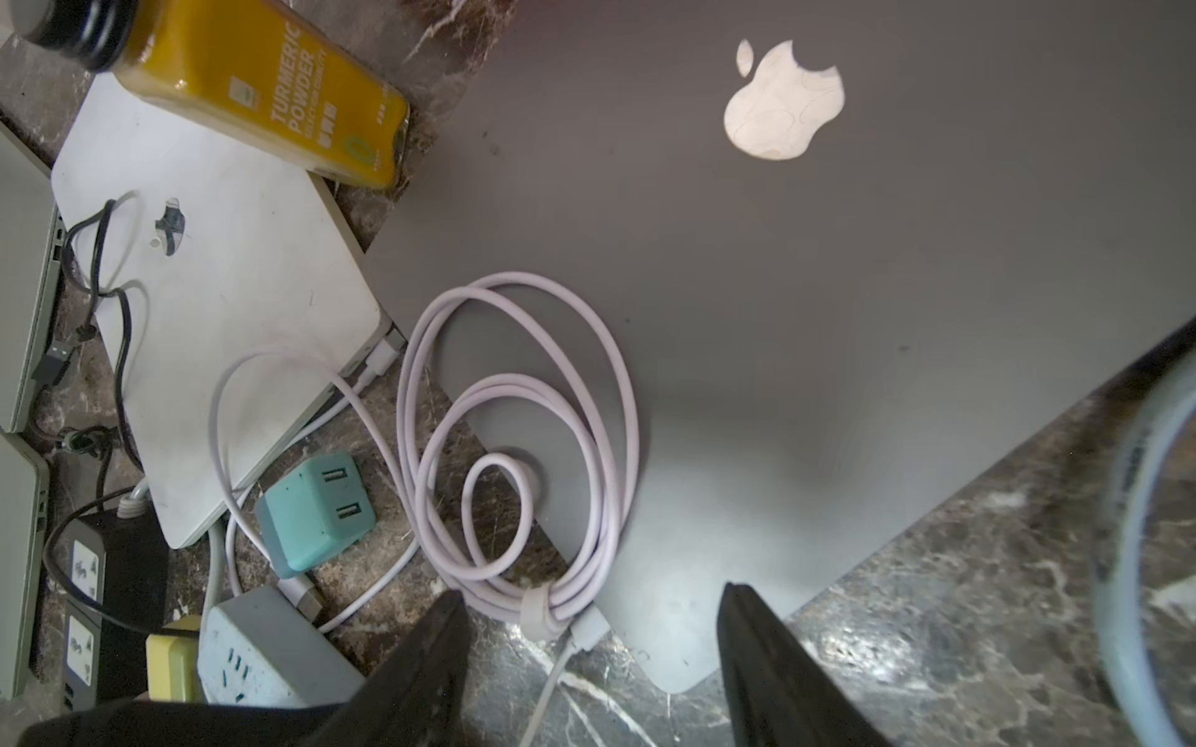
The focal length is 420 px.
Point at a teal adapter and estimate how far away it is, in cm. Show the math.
Location: (316, 511)
Opposite edges: (291, 470), (334, 557)
Span in the image = √((334 - 291)² + (557 - 470)²) = 97 px
True span ≈ 4.3 cm
Distance = focal length · true span / span in the image = 420 · 4.3 / 97 = 18.6 cm
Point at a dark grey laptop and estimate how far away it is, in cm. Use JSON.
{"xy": [810, 310], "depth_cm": 12.5}
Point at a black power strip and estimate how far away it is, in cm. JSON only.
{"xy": [97, 583], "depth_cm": 26.4}
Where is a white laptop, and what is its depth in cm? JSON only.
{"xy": [220, 310], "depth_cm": 23.6}
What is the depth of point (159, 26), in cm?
12.1
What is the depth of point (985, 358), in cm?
10.9
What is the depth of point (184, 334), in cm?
24.9
